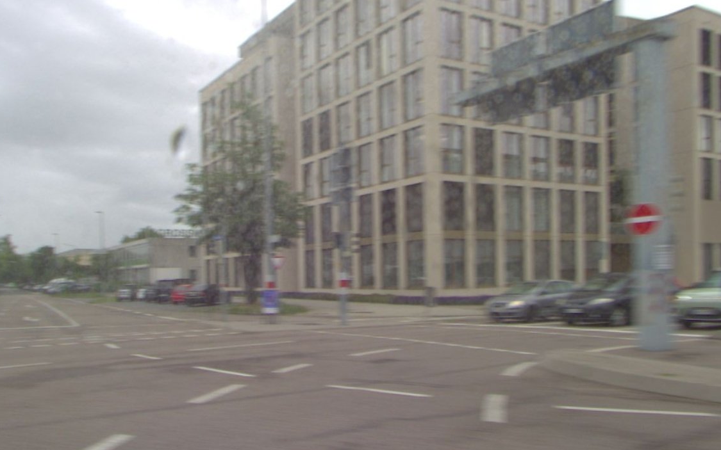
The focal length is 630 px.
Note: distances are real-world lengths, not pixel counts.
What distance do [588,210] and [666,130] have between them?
125 ft

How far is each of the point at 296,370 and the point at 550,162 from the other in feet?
131

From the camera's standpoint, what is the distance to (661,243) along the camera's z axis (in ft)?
40.2

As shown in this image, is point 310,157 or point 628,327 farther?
point 310,157

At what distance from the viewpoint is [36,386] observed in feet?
27.2

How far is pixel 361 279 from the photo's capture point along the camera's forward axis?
153 feet

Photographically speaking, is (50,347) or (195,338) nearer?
(50,347)

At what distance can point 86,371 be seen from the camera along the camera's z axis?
32.0 ft

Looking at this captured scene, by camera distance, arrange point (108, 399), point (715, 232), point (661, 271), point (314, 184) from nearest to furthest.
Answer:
point (108, 399) → point (661, 271) → point (314, 184) → point (715, 232)

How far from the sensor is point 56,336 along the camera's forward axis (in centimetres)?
1773

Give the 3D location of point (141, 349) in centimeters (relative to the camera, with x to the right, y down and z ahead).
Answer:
(-487, 267, 1345)

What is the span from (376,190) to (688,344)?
3227 centimetres

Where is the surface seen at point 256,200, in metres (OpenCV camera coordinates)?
(-5.83, -1.32, 34.93)

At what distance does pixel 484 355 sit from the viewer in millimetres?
11810

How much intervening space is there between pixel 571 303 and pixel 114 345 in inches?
520

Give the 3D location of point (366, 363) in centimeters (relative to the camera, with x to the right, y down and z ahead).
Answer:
(10, 233, 1091)

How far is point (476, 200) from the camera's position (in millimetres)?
42859

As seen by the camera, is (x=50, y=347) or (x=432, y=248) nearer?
(x=50, y=347)

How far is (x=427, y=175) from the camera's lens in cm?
4060

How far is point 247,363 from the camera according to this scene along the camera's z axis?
1081 cm

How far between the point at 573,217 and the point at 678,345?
3582 cm

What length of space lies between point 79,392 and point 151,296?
44.5 metres

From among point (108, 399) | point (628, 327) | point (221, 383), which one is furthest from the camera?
point (628, 327)
